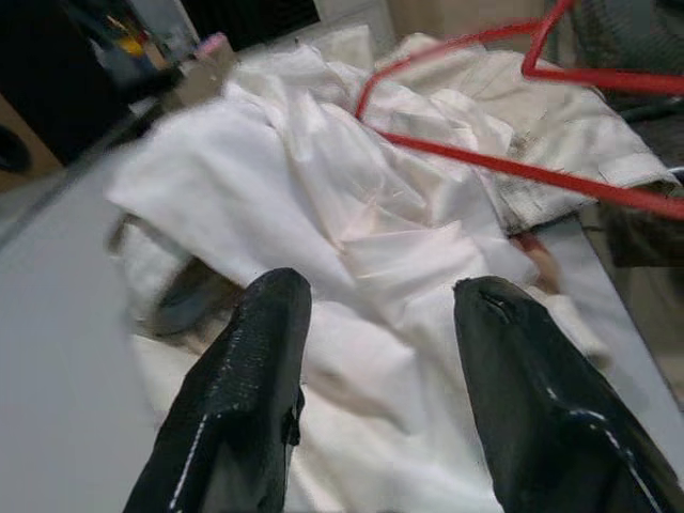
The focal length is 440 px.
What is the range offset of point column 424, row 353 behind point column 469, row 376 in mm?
The extra depth of point column 424, row 353 over point column 469, row 376 is 82 mm.
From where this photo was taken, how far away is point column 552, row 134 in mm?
The camera is separated from point column 552, row 134 by 311 mm.
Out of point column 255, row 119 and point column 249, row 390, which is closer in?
Looking at point column 255, row 119 and point column 249, row 390, the camera sits closer to point column 249, row 390.
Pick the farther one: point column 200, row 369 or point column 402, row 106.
Out of point column 200, row 369 and point column 402, row 106, the one further from the camera is point column 402, row 106.
